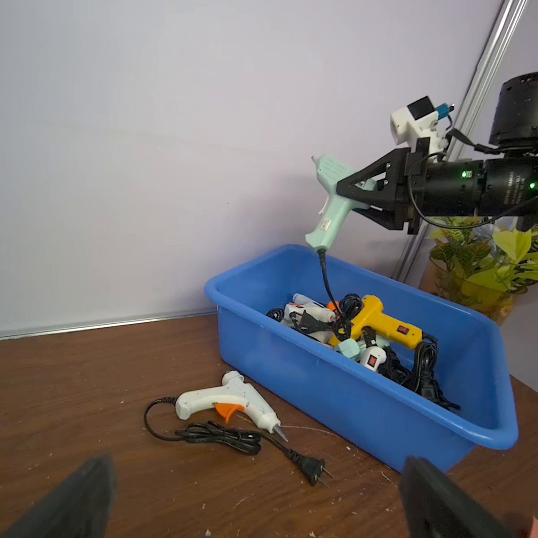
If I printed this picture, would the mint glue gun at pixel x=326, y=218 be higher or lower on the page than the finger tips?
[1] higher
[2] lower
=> [1]
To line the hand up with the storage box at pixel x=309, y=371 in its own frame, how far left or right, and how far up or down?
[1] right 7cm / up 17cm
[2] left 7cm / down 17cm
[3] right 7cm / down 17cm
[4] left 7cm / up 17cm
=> [3]
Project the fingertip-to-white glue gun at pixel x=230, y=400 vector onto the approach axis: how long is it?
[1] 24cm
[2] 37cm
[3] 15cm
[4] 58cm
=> [1]
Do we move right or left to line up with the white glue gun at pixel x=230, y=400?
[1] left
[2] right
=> [1]
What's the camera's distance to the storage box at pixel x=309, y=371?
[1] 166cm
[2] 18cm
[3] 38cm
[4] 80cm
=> [3]
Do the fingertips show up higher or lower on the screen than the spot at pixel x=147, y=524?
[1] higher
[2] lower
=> [1]
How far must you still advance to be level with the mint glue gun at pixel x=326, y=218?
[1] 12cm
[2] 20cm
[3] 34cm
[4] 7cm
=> [3]
